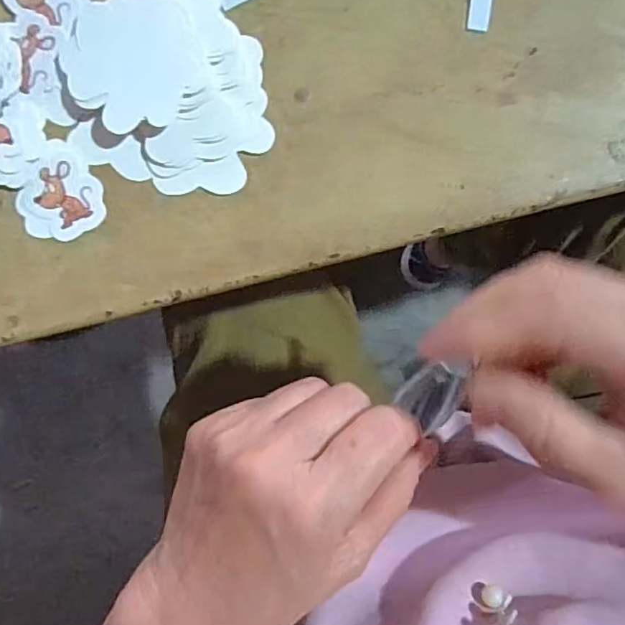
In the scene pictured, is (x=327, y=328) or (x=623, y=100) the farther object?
(x=327, y=328)

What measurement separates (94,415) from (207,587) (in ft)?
3.163

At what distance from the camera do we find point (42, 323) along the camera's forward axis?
0.881 feet

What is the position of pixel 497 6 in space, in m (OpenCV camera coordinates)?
(0.088, -0.145, 0.259)

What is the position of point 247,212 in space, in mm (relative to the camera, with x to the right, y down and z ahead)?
(-31, -48, 265)

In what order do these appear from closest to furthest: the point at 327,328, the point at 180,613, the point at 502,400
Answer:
the point at 502,400
the point at 180,613
the point at 327,328

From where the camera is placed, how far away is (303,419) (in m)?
0.219

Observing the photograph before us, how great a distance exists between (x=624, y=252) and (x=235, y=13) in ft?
0.967

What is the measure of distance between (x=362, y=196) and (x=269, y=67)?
0.076m

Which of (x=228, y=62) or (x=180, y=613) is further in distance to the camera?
(x=228, y=62)

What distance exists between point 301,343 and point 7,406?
85.9cm

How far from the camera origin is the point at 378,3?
261 millimetres

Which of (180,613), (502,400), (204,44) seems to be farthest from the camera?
(204,44)

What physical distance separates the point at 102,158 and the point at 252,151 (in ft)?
0.234

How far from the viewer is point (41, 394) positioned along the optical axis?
1051mm

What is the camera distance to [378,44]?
0.261 meters

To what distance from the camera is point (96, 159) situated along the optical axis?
264mm

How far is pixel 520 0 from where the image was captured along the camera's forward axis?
0.258m

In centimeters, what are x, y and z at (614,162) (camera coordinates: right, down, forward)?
(14.4, -7.2, 26.2)

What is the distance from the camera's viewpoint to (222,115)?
10.15 inches

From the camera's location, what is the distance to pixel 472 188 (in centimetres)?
26.4

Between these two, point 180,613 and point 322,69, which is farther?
point 322,69

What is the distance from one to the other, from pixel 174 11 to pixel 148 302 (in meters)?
0.135
